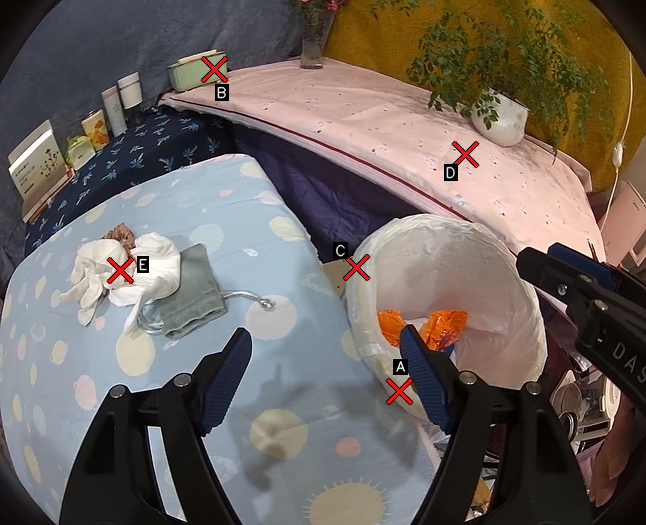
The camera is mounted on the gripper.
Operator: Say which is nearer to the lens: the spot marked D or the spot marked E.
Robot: The spot marked E.
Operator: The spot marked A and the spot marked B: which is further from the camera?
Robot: The spot marked B.
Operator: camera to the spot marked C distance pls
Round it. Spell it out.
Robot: Twenty-four centimetres.
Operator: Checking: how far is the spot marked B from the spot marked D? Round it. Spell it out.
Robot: Seventy-nine centimetres.
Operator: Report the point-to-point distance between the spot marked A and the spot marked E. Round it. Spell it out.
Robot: Thirty centimetres.
